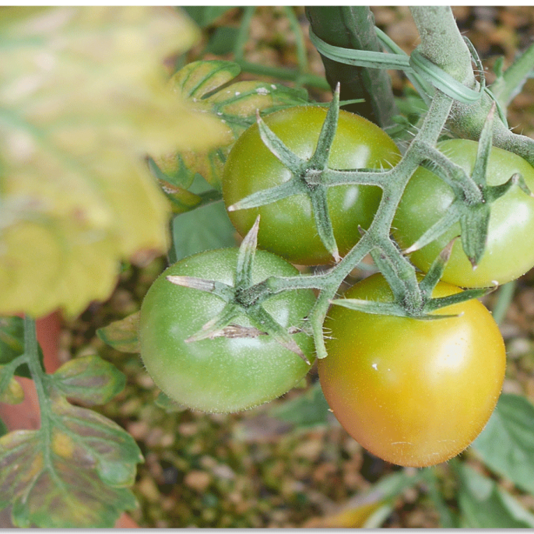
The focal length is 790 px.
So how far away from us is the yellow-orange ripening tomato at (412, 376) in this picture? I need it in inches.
9.5 in

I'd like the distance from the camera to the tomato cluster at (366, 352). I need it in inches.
9.7 in

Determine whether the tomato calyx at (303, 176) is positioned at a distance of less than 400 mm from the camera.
yes

